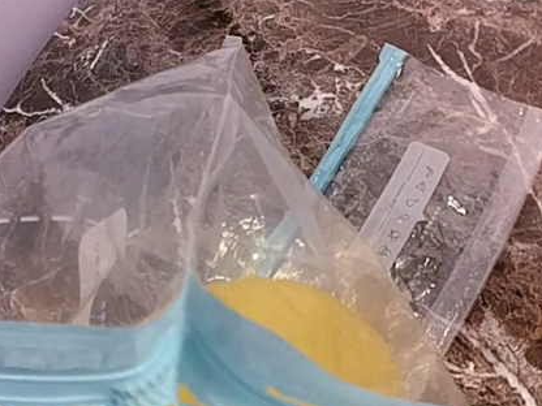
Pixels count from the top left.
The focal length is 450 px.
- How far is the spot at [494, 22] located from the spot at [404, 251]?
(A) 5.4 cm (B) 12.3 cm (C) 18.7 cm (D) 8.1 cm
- C
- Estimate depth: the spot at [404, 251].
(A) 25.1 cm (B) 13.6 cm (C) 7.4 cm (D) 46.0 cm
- A
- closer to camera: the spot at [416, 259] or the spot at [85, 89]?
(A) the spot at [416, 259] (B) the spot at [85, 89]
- A
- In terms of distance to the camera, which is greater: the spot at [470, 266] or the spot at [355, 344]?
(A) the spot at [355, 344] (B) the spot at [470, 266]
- B
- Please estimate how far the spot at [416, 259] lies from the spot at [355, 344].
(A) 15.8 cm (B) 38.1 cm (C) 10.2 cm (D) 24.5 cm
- A
